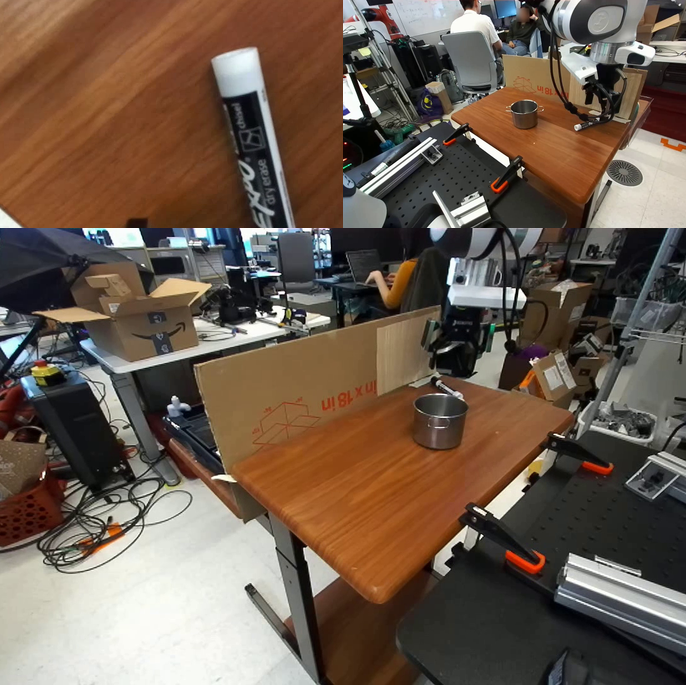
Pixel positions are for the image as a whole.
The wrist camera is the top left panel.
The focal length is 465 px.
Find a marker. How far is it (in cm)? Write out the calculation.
Location: (257, 153)
Edge pixels: (242, 185), (283, 176)
Span in pixels = sqrt((283 - 242)^2 + (185 - 176)^2) = 42 px
True span: about 1.8 cm
Distance from the camera = focal length * true span / span in pixels = 465 * 1.8 / 42 = 19.9 cm
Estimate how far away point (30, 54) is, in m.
0.19
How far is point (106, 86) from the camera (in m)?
0.19
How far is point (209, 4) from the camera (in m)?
0.18
